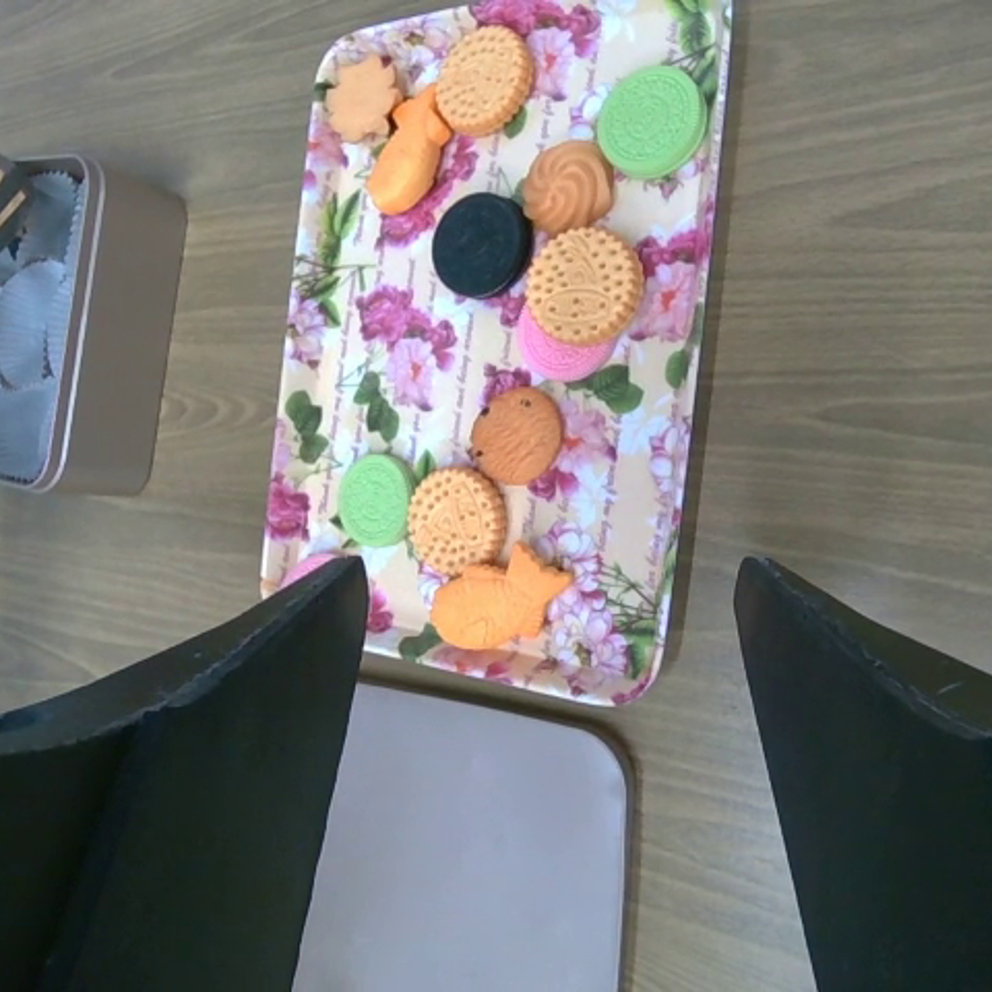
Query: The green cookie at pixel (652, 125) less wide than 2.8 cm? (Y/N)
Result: N
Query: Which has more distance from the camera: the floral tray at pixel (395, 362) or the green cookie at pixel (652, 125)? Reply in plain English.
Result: Farther: the floral tray
